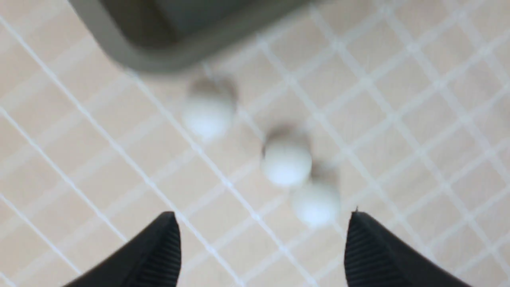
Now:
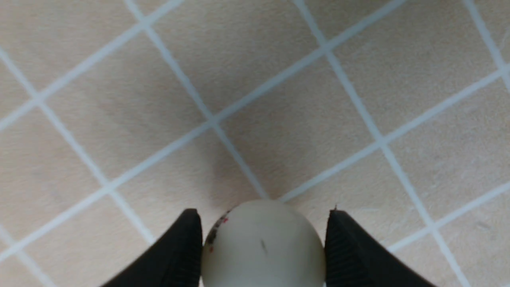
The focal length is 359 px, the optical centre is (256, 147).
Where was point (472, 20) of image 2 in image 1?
[351, 65]
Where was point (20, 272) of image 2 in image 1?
[159, 204]
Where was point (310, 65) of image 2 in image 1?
[287, 91]
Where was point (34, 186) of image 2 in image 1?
[167, 159]
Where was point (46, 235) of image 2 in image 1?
[172, 183]
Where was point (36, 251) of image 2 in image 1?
[167, 192]
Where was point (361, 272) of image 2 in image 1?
on the gripper
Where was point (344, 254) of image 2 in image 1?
on the gripper
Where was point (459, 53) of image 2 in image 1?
[348, 79]
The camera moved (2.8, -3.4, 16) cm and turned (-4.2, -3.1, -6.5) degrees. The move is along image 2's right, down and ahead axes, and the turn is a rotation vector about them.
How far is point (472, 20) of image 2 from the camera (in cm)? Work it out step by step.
In image 1: (351, 65)
Lens distortion: small
With the camera's turn undone = (351, 65) rotated by (4.2, 3.1, 6.5) degrees = (385, 48)
Disparity in x = 385 - 472 = -87 px
Pixels from centre = 385 - 256 = 129 px
Depth = (focal length × move right - pixels from centre × move ahead) / disparity = (359 × 2.8 - 129 × 16) / (-87) = (1005.2 - 2064) / (-87) = -1058.8 / (-87) = 12.2 cm
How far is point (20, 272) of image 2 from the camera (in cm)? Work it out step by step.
In image 1: (159, 204)
Lens distortion: small
With the camera's turn undone = (159, 204) rotated by (4.2, 3.1, 6.5) degrees = (176, 167)
Disparity in x = 176 - 20 = 156 px
Pixels from centre = 176 - 256 = -80 px
Depth = (focal length × move right - pixels from centre × move ahead) / disparity = (359 × 2.8 - (-80) × 16) / 156 = (1005.2 - (-1280)) / 156 = 2285.2 / 156 = 14.6 cm
